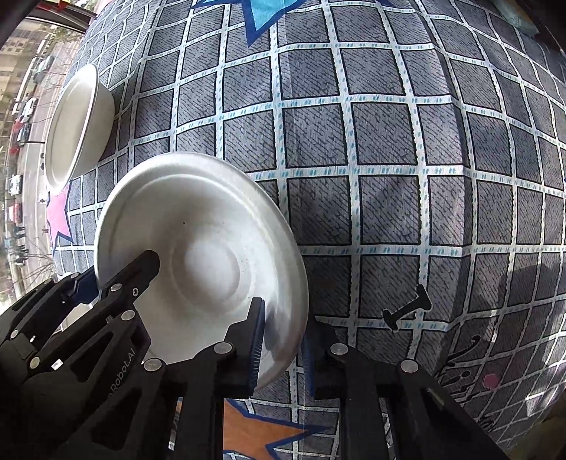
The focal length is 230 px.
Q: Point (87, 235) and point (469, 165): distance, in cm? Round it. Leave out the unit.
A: 31
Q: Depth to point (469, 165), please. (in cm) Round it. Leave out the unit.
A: 9
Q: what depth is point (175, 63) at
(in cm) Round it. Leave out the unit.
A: 12
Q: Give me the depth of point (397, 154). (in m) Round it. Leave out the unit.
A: 0.10
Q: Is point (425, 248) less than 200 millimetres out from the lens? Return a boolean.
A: true
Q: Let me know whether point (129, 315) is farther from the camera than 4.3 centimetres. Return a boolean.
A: true
